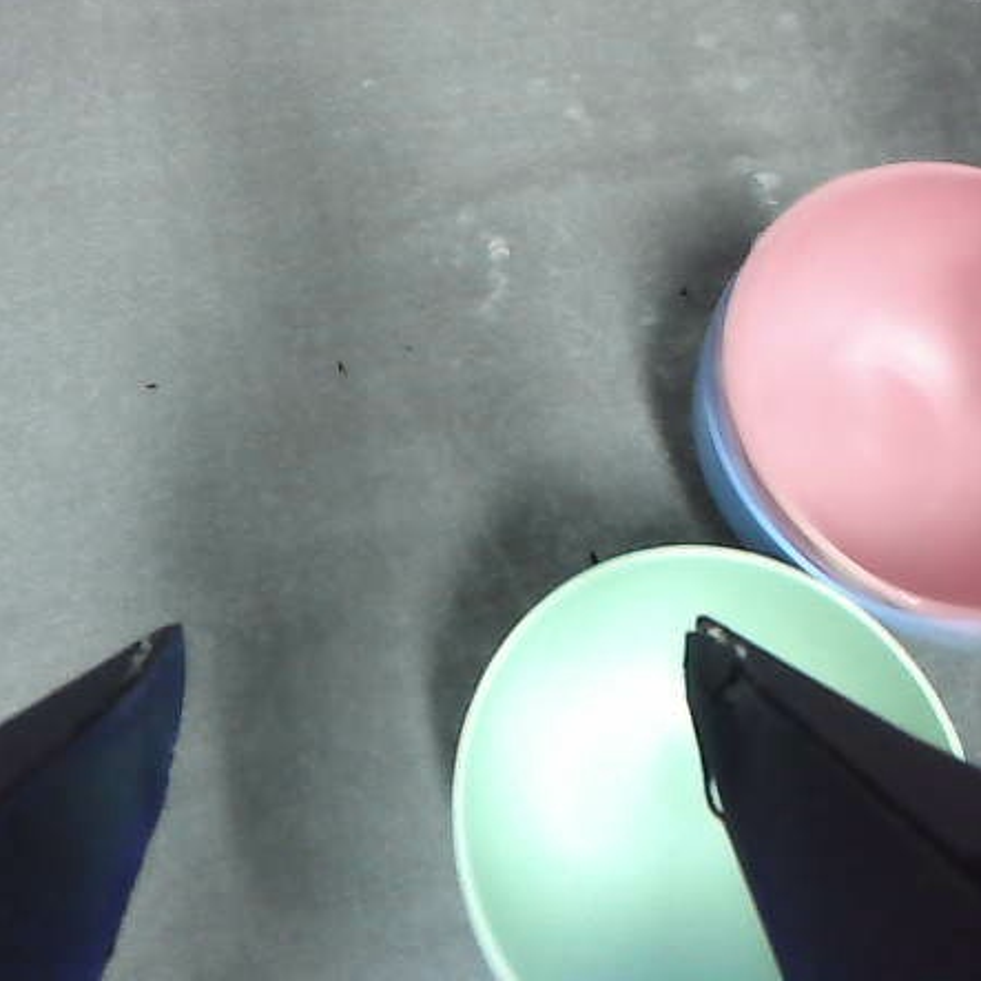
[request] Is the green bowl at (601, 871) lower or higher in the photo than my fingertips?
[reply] lower
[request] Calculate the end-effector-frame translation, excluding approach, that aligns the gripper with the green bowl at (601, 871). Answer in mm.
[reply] right 54 mm, then down 174 mm
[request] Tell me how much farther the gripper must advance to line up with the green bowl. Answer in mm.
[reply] about 148 mm
